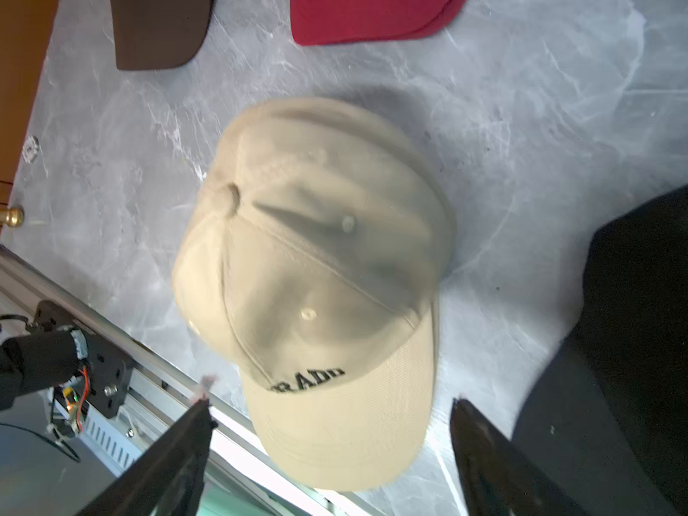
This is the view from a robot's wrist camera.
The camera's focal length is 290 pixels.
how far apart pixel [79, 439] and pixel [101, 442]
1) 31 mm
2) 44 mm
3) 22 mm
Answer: 2)
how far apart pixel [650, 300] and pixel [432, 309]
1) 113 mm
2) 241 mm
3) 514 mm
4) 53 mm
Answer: 1)
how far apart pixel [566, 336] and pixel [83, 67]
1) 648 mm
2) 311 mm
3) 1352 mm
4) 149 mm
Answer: 1)
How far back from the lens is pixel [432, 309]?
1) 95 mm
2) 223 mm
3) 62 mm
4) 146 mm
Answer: 2)
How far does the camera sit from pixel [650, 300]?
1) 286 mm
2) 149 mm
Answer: 2)
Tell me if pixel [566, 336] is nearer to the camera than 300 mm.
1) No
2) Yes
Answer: 2)
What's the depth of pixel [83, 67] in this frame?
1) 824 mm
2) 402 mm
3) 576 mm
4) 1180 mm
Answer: 2)
